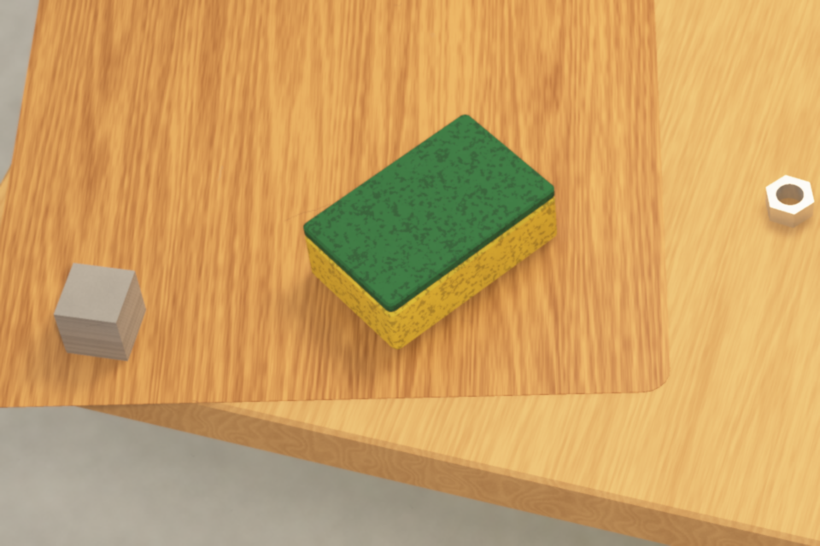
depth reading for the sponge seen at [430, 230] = 103 centimeters
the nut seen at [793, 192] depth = 107 centimeters
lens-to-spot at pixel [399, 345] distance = 103 centimeters
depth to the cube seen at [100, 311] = 103 centimeters
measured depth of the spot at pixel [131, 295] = 104 centimeters
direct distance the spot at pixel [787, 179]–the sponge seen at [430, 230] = 16 centimeters
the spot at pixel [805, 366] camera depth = 102 centimeters
